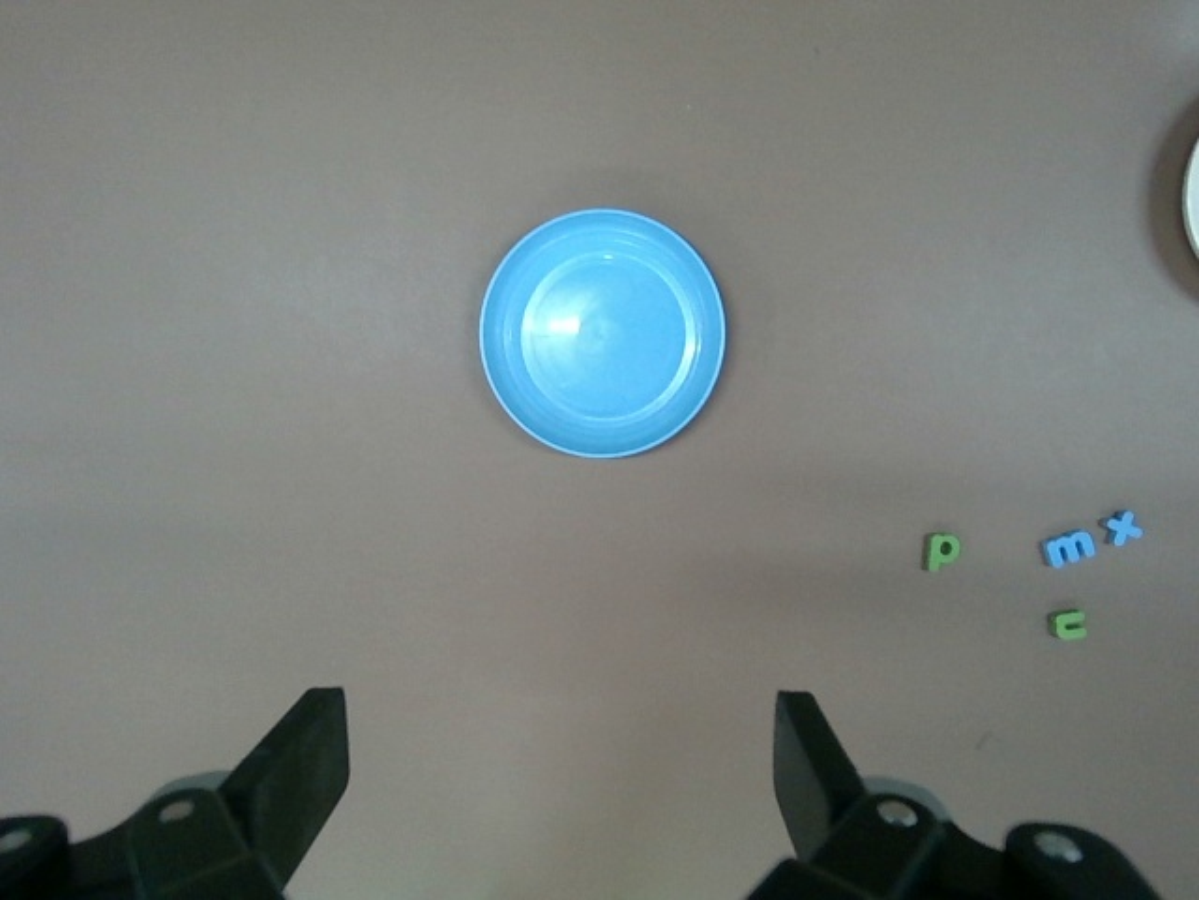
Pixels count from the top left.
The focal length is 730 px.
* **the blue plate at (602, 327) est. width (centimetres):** 20
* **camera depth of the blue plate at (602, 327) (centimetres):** 60
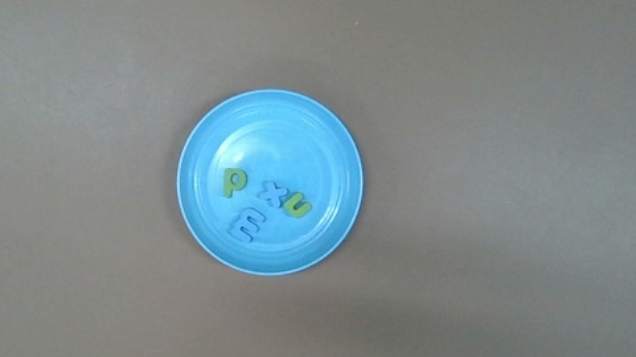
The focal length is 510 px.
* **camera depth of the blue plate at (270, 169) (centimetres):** 57
